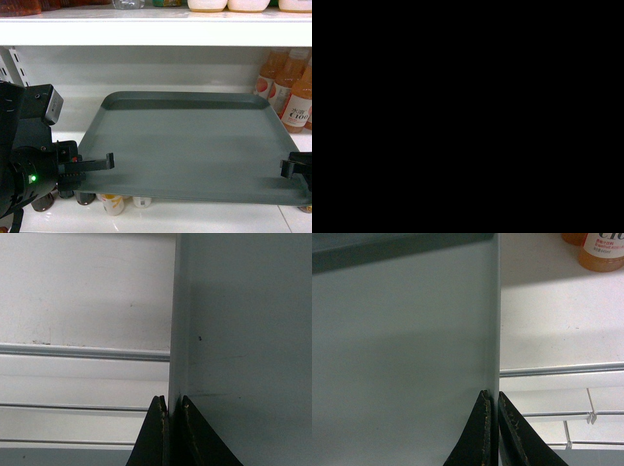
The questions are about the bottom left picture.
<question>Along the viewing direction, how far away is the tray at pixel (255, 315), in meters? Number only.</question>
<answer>0.121</answer>
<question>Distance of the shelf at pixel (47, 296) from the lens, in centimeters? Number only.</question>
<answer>24.1</answer>
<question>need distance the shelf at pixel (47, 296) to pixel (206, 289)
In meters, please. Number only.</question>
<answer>0.174</answer>
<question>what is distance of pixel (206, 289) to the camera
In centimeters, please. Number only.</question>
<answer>12.1</answer>
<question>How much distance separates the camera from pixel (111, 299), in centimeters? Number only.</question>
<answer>24.6</answer>
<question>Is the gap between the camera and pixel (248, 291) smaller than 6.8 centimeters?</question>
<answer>no</answer>
